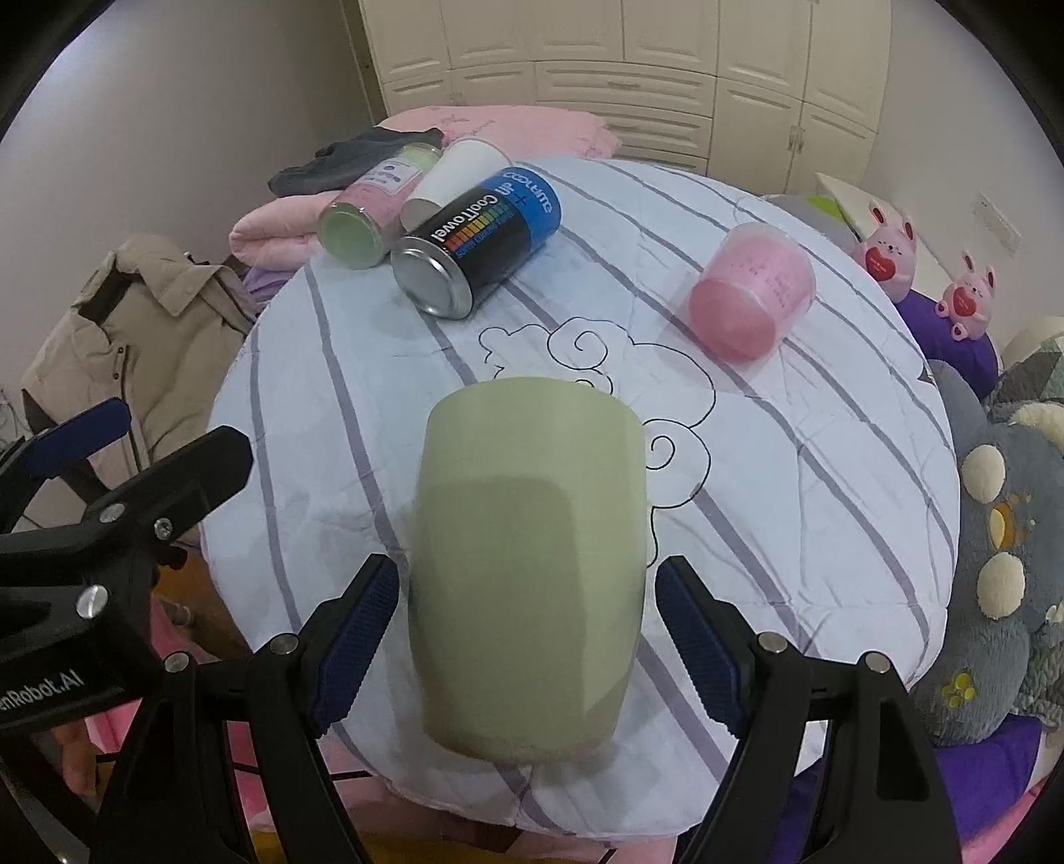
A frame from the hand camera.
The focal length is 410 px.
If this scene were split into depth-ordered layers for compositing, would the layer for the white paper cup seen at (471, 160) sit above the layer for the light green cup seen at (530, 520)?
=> No
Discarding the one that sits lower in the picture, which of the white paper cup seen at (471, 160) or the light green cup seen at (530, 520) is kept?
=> The white paper cup
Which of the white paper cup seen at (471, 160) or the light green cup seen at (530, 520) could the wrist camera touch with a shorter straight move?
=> The light green cup
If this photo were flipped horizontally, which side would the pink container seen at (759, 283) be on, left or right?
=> Left
